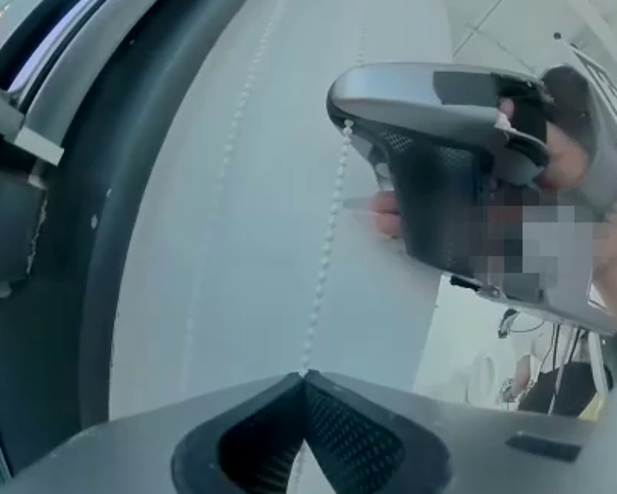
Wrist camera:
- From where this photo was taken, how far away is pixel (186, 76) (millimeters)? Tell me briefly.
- Looking through the camera, pixel (186, 76) is about 143 mm away.
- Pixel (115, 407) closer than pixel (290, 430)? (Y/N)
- N.
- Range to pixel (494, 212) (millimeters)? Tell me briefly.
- Relative to the camera, pixel (494, 212) sits at a depth of 97 mm.
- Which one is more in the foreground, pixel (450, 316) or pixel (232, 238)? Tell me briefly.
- Depth-wise, of pixel (450, 316) and pixel (232, 238), the nearer is pixel (232, 238).
